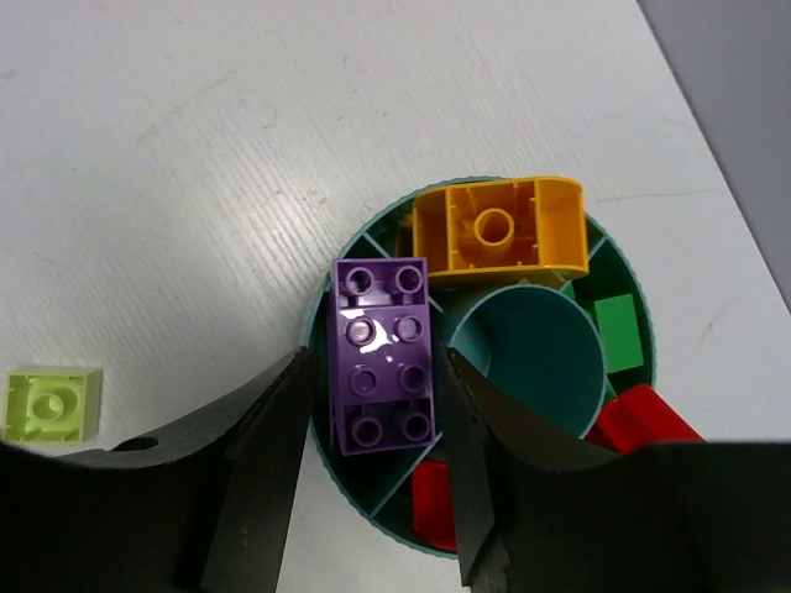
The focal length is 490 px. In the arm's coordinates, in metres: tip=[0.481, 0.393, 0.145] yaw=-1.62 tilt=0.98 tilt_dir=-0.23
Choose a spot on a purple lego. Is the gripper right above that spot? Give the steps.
Purple lego: at (380, 332)
Going straight down, the gripper lands at: (369, 356)
Gap right in the image ≈ 0.004 m
Gap up in the image ≈ 0.008 m
Image right, in the arm's axes = (cos(yaw), sin(yaw)) = (cos(-1.62), sin(-1.62)) = (-0.049, -0.999)
Image up, in the arm's axes = (-sin(yaw), cos(yaw)) = (0.999, -0.049)
Move = gap right * image right + gap up * image up = 0.004 * (-0.049, -0.999) + 0.008 * (0.999, -0.049) = (0.008, -0.004) m
Target = tip + move = (0.481, 0.393) + (0.008, -0.004) = (0.489, 0.389) m
Length of the move = sqrt(0.008^2 + (-0.004)^2) = 0.009 m
Lined up (within 0.02 m)? 0.009 < 0.02, so yes
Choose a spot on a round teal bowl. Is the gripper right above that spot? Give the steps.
Round teal bowl: at (375, 478)
Going straight down, the gripper lands at: (369, 356)
Gap right in the image ≈ 0.008 m
Gap up in the image ≈ -0.048 m
Image right, in the arm's axes = (cos(yaw), sin(yaw)) = (cos(-1.62), sin(-1.62)) = (-0.049, -0.999)
Image up, in the arm's axes = (-sin(yaw), cos(yaw)) = (0.999, -0.049)
Move = gap right * image right + gap up * image up = 0.008 * (-0.049, -0.999) + (-0.048) * (0.999, -0.049) = (-0.048, -0.006) m
Target = tip + move = (0.481, 0.393) + (-0.048, -0.006) = (0.433, 0.387) m
Length of the move = sqrt((-0.048)^2 + (-0.006)^2) = 0.048 m
Lined up (within 0.02 m)? 0.048 >= 0.02, so no
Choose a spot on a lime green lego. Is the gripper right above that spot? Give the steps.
Lime green lego: at (53, 402)
Going straight down, the gripper lands at: (369, 356)
Gap right in the image ≈ -0.125 m
Gap up in the image ≈ -0.024 m
Image right, in the arm's axes = (cos(yaw), sin(yaw)) = (cos(-1.62), sin(-1.62)) = (-0.049, -0.999)
Image up, in the arm's axes = (-sin(yaw), cos(yaw)) = (0.999, -0.049)
Move = gap right * image right + gap up * image up = -0.125 * (-0.049, -0.999) + (-0.024) * (0.999, -0.049) = (-0.018, 0.126) m
Target = tip + move = (0.481, 0.393) + (-0.018, 0.126) = (0.463, 0.519) m
Length of the move = sqrt((-0.018)^2 + 0.126^2) = 0.127 m
Lined up (within 0.02 m)? 0.127 >= 0.02, so no
